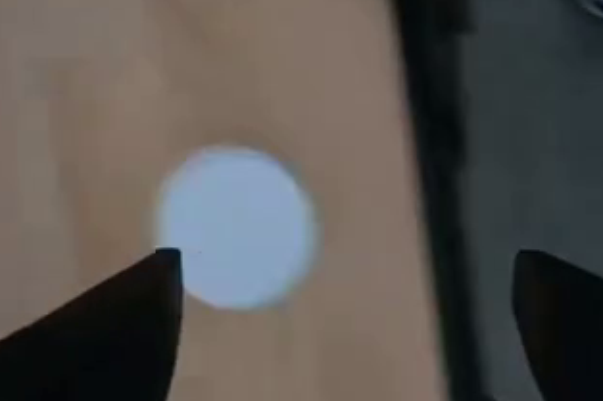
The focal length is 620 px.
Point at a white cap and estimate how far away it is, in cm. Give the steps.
Location: (237, 225)
Opposite edges: (236, 146), (236, 309)
Apparent span = 309 - 146 = 163 px
Real span ≈ 4.6 cm
Distance = focal length * real span / apparent span = 620 * 4.6 / 163 = 17.5 cm
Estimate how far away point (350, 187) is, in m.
0.273
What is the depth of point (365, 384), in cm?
27.7
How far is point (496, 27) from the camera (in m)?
1.139
